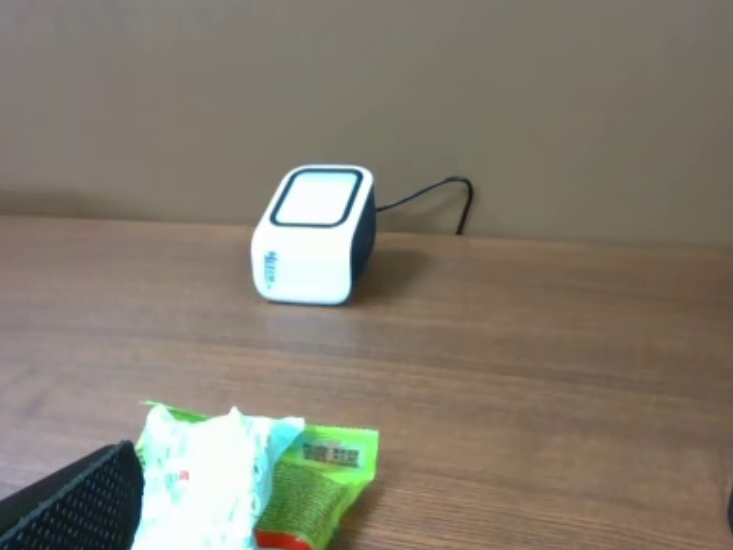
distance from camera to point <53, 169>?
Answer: about 30.7 in
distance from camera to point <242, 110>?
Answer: about 25.9 in
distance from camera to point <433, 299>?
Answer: about 20.5 in
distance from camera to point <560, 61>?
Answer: about 20.8 in
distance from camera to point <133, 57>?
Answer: about 26.5 in
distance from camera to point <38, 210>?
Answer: about 32.3 in
